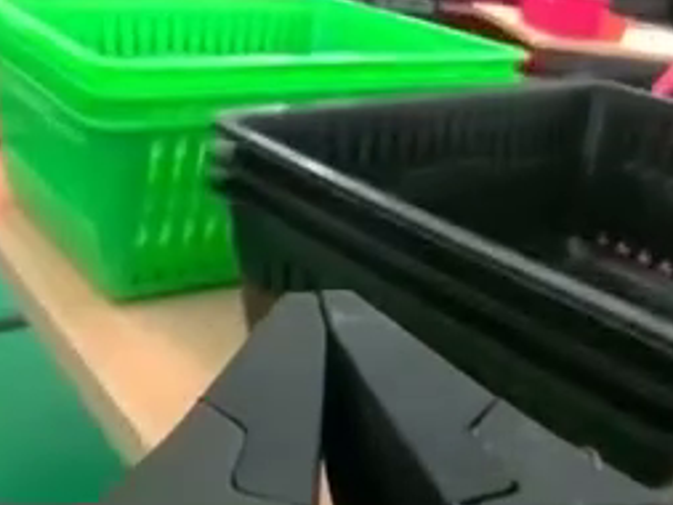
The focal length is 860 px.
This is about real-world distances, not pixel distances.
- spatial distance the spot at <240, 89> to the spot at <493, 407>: 151 millimetres
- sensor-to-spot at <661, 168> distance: 267 millimetres
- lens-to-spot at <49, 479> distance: 377 millimetres
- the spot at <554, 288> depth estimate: 127 millimetres
